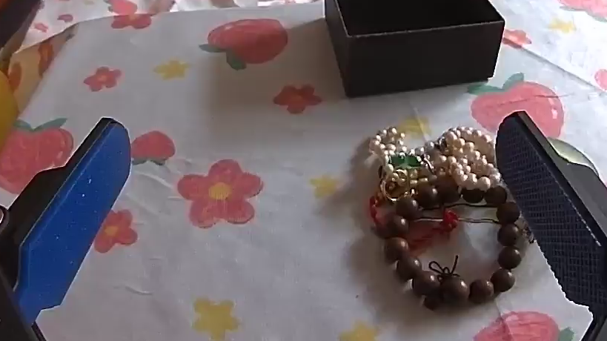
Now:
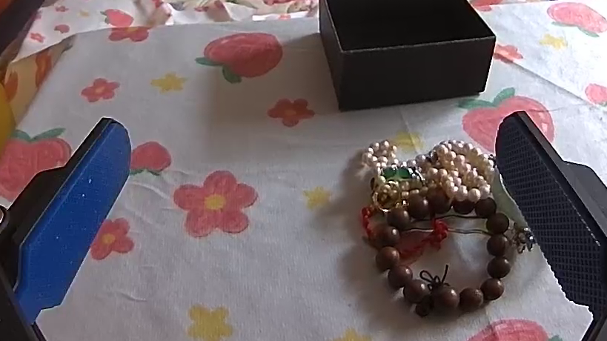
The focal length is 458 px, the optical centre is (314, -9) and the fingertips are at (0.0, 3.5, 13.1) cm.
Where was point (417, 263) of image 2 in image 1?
[426, 254]
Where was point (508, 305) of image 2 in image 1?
[518, 295]
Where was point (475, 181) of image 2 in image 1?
[485, 169]
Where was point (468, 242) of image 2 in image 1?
[478, 231]
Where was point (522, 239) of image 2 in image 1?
[530, 231]
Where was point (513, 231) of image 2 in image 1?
[523, 221]
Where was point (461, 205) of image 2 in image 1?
[471, 194]
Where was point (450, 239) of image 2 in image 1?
[460, 229]
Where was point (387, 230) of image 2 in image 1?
[395, 220]
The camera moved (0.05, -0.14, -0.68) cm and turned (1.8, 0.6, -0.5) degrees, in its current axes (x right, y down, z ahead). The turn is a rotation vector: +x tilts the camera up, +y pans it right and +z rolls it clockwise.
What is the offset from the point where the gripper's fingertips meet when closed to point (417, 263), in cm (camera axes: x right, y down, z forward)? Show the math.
Same point in image 1: (426, 254)
Lens distortion: too large to triangulate
Depth ≈ 22.2 cm
Right of the camera ≈ 5.9 cm
Down from the camera ≈ 15.5 cm
Offset = (right, down, depth) - fingertips = (5.9, 15.5, 22.2) - (0.0, 3.5, 13.1) = (5.9, 12.0, 9.1) cm
Would the fingertips close on that exact spot? no
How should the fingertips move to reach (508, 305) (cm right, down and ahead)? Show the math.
Same point in image 1: (518, 295)
Lens distortion: too large to triangulate
Depth ≈ 18.9 cm
Right of the camera ≈ 10.6 cm
Down from the camera ≈ 17.1 cm
Offset = (right, down, depth) - fingertips = (10.6, 17.1, 18.9) - (0.0, 3.5, 13.1) = (10.6, 13.6, 5.8) cm
Would the fingertips close on that exact spot? no
